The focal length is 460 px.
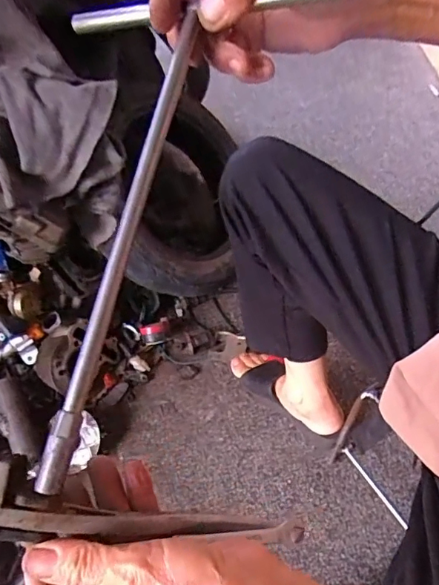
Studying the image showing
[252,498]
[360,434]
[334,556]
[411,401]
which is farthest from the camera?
[252,498]

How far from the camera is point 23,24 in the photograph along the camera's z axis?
29.19 inches

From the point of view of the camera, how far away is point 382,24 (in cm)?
34.3

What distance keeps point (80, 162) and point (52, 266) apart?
19.4 cm

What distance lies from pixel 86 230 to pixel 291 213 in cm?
40.1

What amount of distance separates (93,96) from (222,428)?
515 millimetres

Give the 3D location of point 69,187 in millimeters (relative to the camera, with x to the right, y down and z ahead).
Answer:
(-208, -124, 739)

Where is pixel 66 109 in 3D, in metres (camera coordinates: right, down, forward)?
(-0.193, -0.213, 0.699)

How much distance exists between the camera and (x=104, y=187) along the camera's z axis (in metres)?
0.768

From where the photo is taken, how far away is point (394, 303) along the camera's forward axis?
0.493 metres

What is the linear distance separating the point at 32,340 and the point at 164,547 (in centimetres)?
67.6

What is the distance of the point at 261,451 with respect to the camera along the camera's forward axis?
0.736m

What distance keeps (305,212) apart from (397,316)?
0.481 feet

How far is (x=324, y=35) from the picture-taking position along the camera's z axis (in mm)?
338

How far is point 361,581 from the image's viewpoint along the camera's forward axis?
0.582 meters

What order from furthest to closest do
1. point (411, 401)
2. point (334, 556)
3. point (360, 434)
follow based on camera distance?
1. point (334, 556)
2. point (360, 434)
3. point (411, 401)

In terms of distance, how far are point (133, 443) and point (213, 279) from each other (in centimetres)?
33.9

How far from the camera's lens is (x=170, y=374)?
0.852 m

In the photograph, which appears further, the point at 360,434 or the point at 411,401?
the point at 360,434

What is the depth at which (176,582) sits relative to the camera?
0.180 m

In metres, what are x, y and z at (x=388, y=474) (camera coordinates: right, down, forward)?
(0.278, 0.308, 0.688)

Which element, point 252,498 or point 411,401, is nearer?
point 411,401
